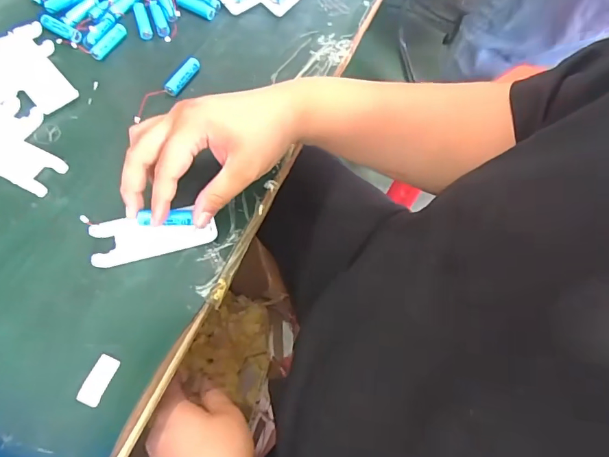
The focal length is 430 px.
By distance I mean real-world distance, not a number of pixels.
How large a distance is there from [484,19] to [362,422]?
998 millimetres

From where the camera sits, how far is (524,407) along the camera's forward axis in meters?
0.186

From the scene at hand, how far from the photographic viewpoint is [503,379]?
19.9cm

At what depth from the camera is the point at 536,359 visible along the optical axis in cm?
19.3

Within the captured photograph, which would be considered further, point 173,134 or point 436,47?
point 436,47

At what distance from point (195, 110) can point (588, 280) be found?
0.910ft

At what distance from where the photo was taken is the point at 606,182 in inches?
8.10

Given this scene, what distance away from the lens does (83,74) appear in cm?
46.6

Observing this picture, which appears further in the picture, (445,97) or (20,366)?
(445,97)

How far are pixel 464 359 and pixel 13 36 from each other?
542mm

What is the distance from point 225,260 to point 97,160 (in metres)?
0.167

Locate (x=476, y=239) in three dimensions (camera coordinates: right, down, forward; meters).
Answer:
(0.107, 0.007, 0.271)

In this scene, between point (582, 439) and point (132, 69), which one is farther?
point (132, 69)

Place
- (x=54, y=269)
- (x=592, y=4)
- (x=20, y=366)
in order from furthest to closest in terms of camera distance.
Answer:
1. (x=592, y=4)
2. (x=54, y=269)
3. (x=20, y=366)

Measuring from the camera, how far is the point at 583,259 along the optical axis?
0.653 ft

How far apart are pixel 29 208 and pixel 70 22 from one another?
0.775 ft

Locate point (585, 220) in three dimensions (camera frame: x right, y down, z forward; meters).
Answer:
(0.134, -0.004, 0.206)

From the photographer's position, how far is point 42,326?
343mm

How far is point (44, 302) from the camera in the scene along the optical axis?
35.1 centimetres

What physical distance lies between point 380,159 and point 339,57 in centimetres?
17.9

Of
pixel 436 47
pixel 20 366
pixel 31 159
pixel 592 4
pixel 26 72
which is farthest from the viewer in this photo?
pixel 436 47

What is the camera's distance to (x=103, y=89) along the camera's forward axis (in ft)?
1.516

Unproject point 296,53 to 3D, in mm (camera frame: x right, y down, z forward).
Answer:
(-9, -201, 499)
